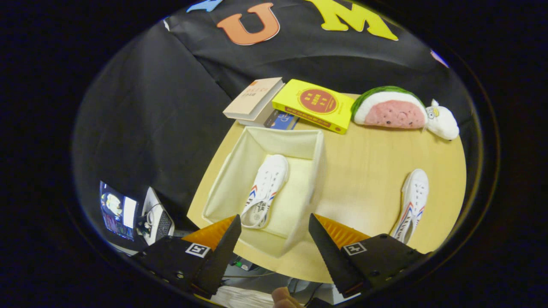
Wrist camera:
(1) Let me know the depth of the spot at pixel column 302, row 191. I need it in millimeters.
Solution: 354
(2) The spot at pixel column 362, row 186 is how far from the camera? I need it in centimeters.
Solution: 30.3
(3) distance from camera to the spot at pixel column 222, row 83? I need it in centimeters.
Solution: 69.7
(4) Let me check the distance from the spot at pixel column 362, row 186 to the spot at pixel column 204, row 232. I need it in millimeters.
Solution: 356
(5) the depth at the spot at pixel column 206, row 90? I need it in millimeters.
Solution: 677
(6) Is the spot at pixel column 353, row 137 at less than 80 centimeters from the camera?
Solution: yep
